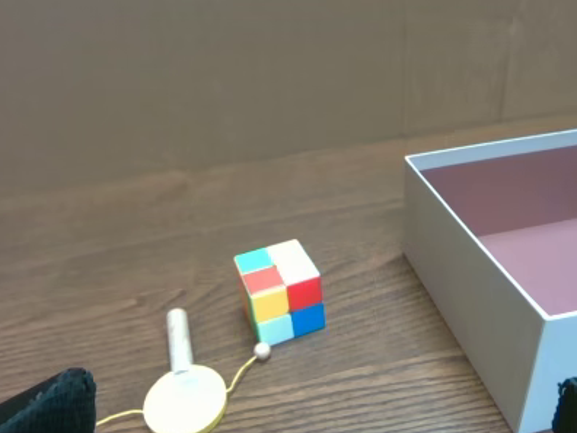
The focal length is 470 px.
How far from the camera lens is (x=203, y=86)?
56.5 cm

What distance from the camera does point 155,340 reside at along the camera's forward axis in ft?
1.169

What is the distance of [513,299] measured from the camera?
22.7cm

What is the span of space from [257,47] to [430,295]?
35.1 centimetres

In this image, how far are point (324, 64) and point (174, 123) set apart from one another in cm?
19.3

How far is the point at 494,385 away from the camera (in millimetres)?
266

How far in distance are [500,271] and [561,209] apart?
0.748ft

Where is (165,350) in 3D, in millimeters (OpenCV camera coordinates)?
(-88, 96, 346)

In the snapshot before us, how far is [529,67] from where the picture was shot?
0.609m

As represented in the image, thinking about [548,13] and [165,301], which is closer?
[165,301]

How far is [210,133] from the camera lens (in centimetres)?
59.4

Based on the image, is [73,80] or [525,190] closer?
[525,190]

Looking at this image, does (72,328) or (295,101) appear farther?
(295,101)

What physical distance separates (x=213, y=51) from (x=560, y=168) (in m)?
0.383

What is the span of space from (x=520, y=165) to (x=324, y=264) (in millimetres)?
186

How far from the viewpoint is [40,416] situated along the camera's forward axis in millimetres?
80

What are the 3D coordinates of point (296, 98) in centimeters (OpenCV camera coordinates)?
(1.1, -14.5, 58.6)

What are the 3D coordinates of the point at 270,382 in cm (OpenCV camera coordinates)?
(-1.1, 10.9, 30.9)

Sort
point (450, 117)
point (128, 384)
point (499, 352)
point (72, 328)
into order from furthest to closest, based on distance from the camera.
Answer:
point (450, 117) > point (72, 328) > point (128, 384) > point (499, 352)

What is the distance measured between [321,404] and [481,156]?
229mm

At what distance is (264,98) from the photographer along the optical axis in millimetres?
581

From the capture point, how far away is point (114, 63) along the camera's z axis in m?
0.541

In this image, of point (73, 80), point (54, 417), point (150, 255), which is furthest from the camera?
point (73, 80)
